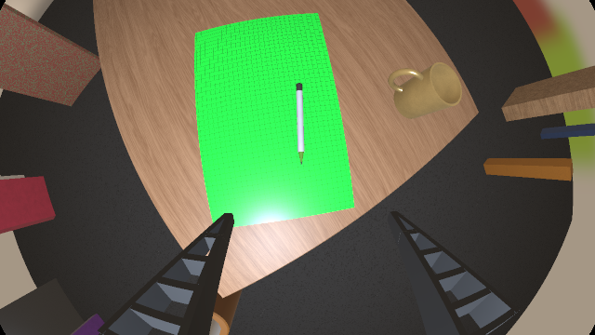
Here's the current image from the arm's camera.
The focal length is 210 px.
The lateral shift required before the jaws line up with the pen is 0.1 inches to the left.
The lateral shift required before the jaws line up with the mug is 6.8 inches to the right.
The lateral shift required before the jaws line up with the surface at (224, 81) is 5.0 inches to the left.
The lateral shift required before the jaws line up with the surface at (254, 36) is 3.2 inches to the left.
